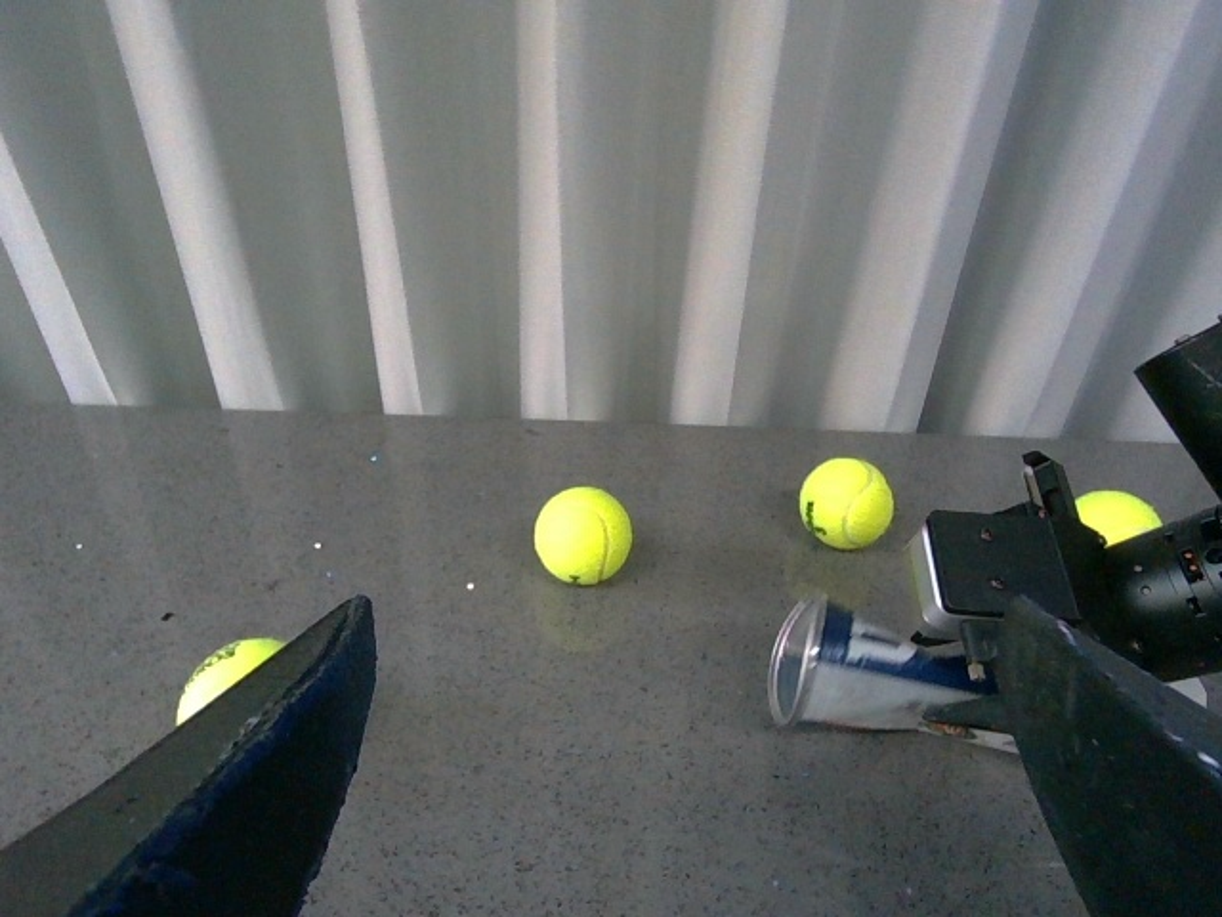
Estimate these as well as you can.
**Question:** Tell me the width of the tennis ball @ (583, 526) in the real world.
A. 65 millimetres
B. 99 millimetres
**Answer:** A. 65 millimetres

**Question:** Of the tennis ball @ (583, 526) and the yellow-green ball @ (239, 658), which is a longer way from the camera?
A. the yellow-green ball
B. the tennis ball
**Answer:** B. the tennis ball

